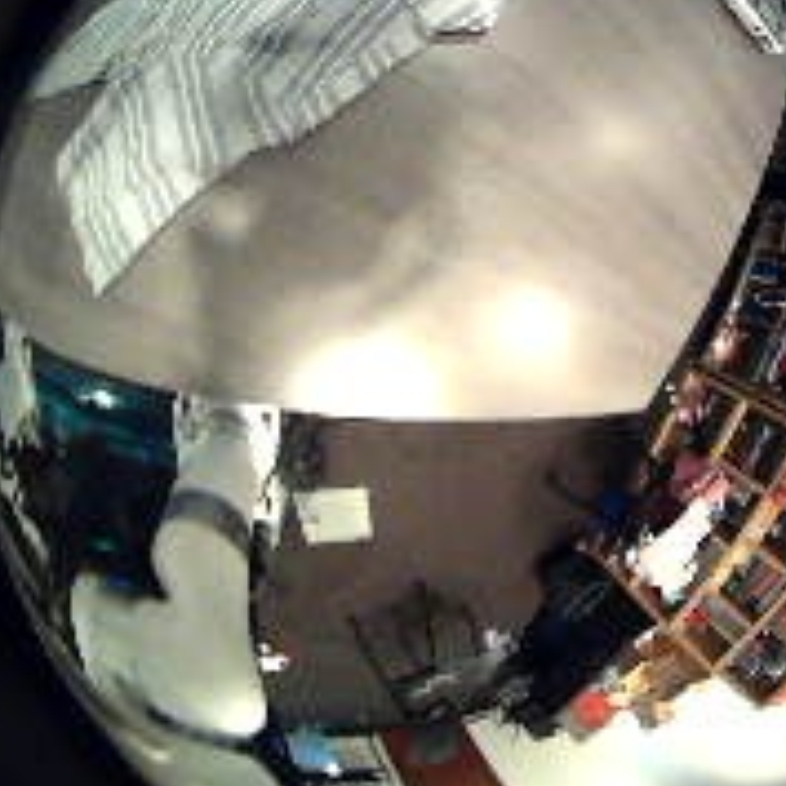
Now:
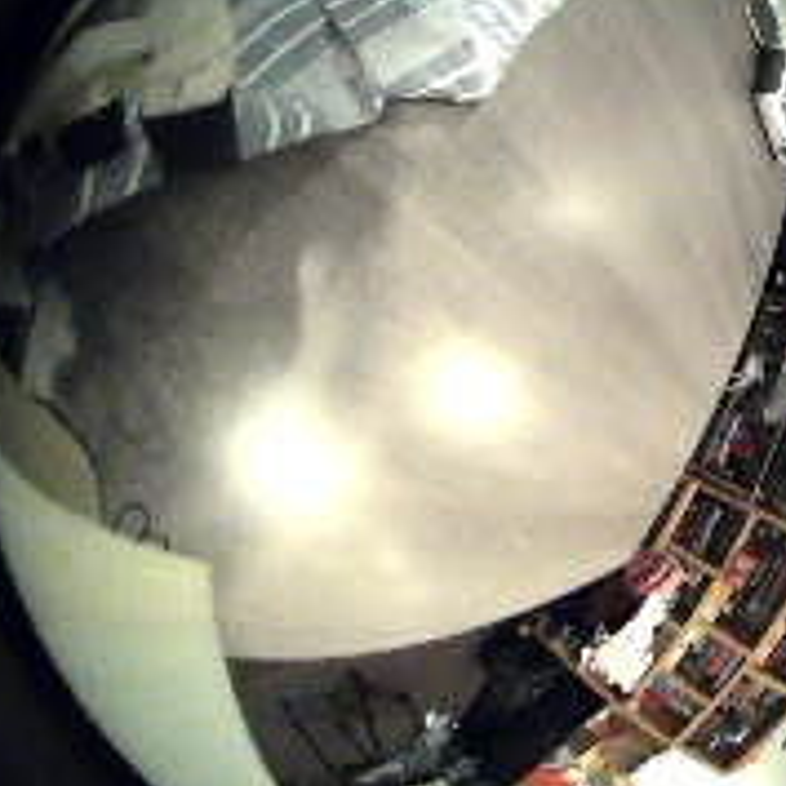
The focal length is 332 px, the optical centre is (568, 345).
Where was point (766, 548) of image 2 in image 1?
out of view
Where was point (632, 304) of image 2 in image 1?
[607, 147]
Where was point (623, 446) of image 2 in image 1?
[619, 271]
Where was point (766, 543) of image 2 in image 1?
out of view
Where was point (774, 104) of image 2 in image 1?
out of view
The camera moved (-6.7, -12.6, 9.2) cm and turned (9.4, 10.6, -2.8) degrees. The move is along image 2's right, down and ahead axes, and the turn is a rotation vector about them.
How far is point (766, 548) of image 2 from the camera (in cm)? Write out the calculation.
In image 1: out of view, so can't triangulate
Estimated depth ≈ 148.3 cm
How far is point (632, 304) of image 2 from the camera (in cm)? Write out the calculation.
In image 1: (607, 147)
Lens distortion: too large to triangulate
Estimated depth ≈ 27.8 cm
